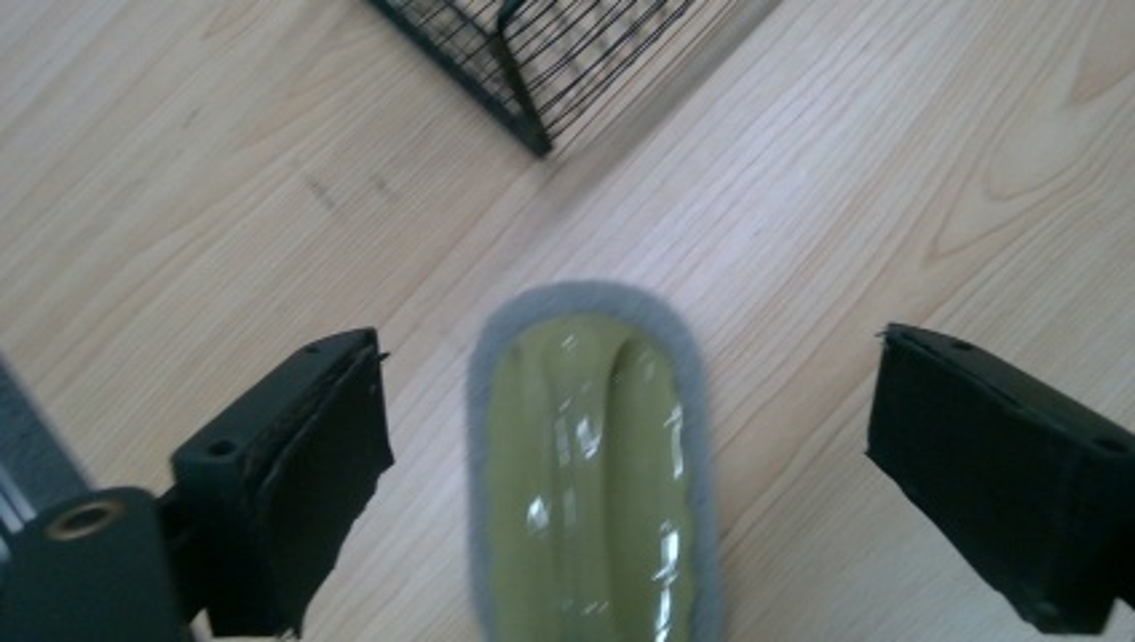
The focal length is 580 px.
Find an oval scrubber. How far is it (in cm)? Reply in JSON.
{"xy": [592, 506], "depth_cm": 17.7}
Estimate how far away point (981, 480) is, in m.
0.075
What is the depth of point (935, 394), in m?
0.082
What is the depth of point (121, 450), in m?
0.233
